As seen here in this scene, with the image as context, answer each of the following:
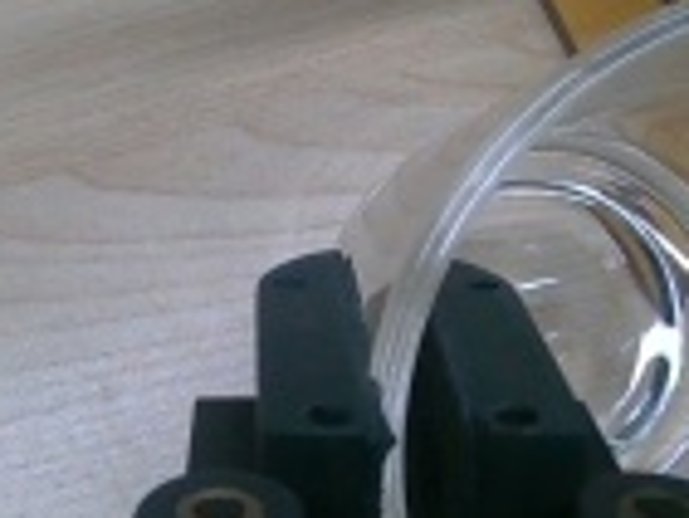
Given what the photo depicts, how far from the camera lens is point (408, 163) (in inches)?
7.27

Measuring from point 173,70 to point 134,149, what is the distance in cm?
1.6

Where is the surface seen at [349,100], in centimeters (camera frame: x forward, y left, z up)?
(18.9, 0.0, 2.8)

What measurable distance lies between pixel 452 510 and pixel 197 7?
0.128 meters

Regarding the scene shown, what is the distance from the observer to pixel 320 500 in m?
0.080

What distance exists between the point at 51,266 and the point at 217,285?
0.089 feet

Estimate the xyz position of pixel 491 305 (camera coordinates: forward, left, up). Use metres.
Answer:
(0.105, -0.014, -0.005)

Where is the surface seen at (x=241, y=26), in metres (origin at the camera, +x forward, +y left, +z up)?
(0.190, 0.019, 0.041)

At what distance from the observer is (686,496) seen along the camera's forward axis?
77 millimetres

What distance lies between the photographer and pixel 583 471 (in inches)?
3.15

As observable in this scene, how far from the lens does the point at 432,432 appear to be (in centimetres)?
9.4

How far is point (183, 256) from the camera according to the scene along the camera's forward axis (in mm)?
174

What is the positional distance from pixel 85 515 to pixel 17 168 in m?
0.058

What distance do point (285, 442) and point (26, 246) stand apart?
103mm

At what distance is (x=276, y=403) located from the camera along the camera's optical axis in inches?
3.27

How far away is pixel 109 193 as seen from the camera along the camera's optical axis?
17.5 centimetres

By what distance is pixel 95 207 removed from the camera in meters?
0.174

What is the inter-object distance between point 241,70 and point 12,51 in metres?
0.040
